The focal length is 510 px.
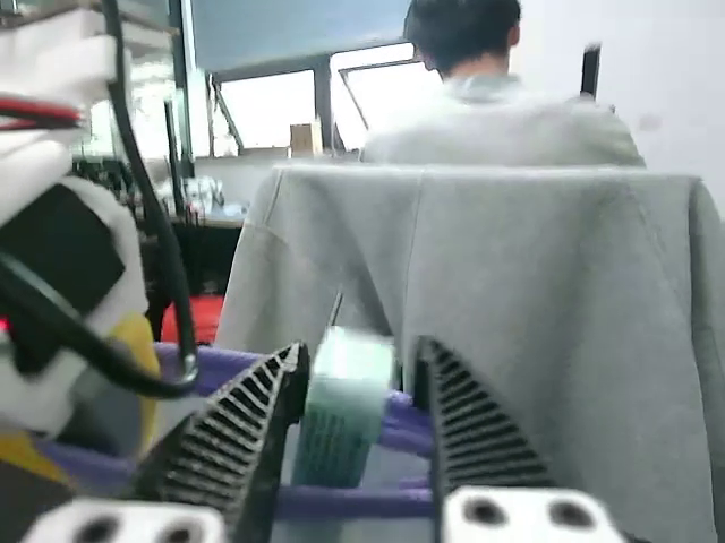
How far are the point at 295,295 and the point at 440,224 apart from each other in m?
0.21

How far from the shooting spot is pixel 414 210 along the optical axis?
1.894 feet

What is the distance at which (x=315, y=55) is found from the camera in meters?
2.49

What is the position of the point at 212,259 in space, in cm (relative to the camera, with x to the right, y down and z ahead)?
(-65.5, -3.2, 234.4)

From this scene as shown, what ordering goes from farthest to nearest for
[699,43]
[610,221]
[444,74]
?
[699,43]
[444,74]
[610,221]

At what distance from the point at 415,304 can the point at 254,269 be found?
20.9 centimetres

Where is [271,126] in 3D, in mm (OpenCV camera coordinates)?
(-451, -750, 2742)

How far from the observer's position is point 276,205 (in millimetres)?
635

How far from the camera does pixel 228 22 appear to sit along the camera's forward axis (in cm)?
277.7

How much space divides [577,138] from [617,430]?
14.03 inches

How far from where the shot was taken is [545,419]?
0.63m

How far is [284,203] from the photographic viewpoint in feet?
2.06

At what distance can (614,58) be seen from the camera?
1802 millimetres

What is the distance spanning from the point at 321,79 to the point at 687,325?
90.07 inches

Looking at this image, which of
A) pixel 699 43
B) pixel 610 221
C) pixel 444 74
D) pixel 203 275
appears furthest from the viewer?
pixel 203 275

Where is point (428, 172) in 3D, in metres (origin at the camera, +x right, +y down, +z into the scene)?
(0.081, -0.104, 0.568)

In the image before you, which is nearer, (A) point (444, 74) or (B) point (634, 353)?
(B) point (634, 353)

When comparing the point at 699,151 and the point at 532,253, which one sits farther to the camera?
the point at 699,151

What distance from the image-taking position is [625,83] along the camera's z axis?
1800mm

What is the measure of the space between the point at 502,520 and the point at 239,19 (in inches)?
119.96

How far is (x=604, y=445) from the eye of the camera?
0.57 metres

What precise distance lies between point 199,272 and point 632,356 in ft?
6.81

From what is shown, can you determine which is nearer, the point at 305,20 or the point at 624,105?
the point at 624,105
